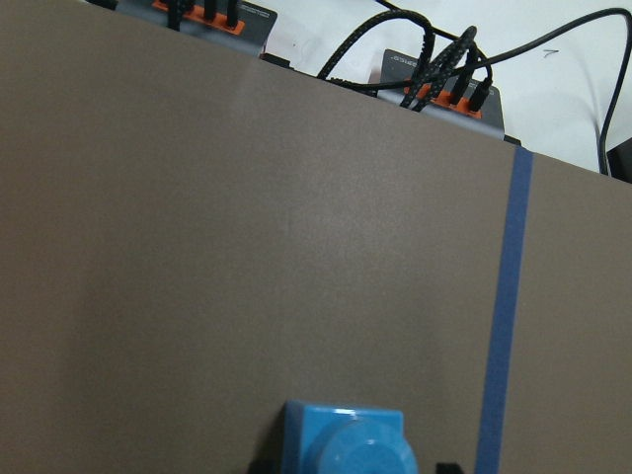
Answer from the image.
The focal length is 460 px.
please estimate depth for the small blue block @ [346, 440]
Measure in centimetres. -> 12.2 centimetres
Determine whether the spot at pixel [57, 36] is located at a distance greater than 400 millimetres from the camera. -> no
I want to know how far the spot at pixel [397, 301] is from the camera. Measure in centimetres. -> 19.0 centimetres
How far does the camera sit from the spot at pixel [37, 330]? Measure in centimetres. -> 16.1 centimetres
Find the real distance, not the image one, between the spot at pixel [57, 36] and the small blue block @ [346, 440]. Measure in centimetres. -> 19.8 centimetres
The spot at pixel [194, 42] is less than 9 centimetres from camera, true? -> no
